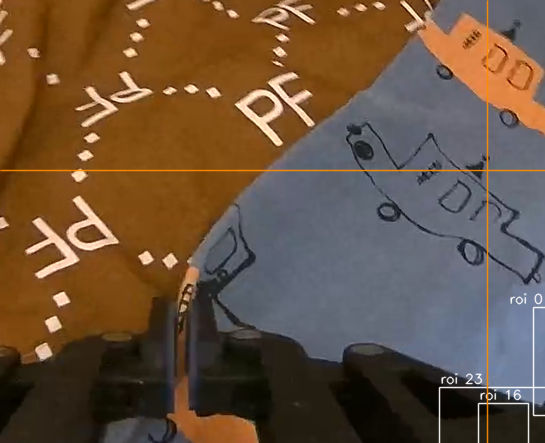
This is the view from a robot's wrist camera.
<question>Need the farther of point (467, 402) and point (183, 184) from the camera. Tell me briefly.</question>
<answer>Of the pair point (467, 402) and point (183, 184), the one farther out is point (183, 184).</answer>
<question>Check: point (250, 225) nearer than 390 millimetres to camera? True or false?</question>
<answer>true</answer>
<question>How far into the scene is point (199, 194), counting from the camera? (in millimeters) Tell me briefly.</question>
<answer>The estimated depth of point (199, 194) from the camera is 201 millimetres.</answer>
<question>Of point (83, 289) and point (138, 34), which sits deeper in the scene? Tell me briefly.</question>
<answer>Looking at point (83, 289) and point (138, 34), the one further back is point (138, 34).</answer>
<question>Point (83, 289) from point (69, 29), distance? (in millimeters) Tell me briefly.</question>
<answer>Point (83, 289) and point (69, 29) sit about 125 millimetres from each other.</answer>
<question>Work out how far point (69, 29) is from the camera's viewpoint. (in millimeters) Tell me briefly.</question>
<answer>Seen from the camera, point (69, 29) lies at a depth of 226 millimetres.</answer>
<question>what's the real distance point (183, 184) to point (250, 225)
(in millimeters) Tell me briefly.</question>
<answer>A straight line from point (183, 184) to point (250, 225) would be 30 millimetres long.</answer>
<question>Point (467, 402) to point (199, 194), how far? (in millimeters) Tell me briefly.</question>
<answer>Measured point to point, point (467, 402) and point (199, 194) are 139 millimetres apart.</answer>
